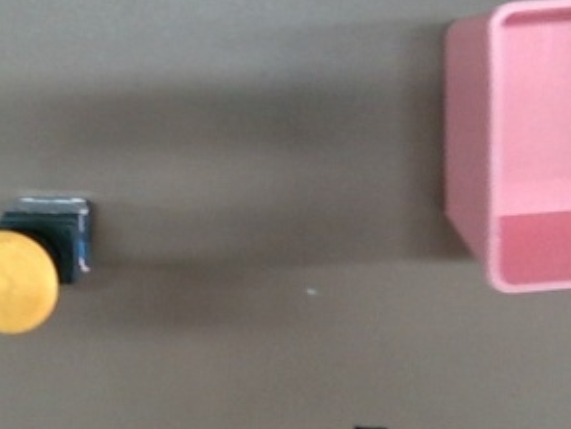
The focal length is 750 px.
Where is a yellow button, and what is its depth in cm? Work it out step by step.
Location: (6, 287)
Edges: (6, 231), (6, 333)
Size in pixels = 333 − 231 = 102 px
Actual size ≈ 3.7 cm
Depth = focal length × actual size ÷ size in pixels = 750 × 3.7 ÷ 102 = 27.2 cm
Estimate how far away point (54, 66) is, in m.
0.331
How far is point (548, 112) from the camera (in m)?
0.337
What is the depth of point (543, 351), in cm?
36.4
